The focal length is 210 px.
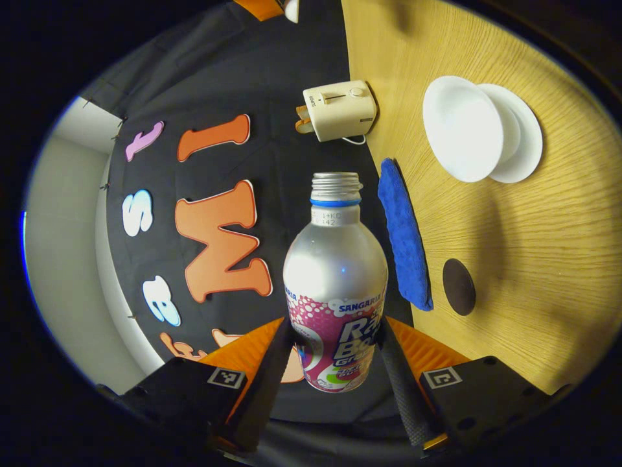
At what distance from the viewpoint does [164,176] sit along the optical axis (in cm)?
63.9

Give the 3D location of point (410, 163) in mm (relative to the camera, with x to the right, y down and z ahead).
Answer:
(180, -149, 330)

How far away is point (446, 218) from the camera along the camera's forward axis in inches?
9.88

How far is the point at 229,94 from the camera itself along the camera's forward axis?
1.665ft

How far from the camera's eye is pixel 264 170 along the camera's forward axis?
0.60m

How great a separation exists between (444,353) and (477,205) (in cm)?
17.8

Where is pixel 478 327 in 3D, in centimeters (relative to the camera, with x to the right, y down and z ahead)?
(22.0, 14.4, 18.2)

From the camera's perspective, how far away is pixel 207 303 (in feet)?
2.05

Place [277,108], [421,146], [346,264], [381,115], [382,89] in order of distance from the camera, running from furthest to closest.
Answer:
[277,108], [381,115], [382,89], [421,146], [346,264]

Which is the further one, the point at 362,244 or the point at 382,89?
the point at 382,89

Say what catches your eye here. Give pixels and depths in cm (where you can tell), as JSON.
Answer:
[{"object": "white saucer", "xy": [525, 140]}, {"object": "silver water bottle", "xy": [334, 272]}, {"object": "dark round coaster", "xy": [459, 287], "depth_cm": 23.3}, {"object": "teacup", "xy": [464, 127]}]

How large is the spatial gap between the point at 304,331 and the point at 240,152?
0.64 metres

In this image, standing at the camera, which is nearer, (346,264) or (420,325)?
(346,264)

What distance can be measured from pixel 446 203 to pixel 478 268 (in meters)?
0.11

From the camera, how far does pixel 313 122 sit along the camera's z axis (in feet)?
1.43

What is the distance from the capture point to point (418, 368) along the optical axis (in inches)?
2.70

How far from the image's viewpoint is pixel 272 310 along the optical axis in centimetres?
59.2

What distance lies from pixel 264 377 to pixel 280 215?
56.7 centimetres
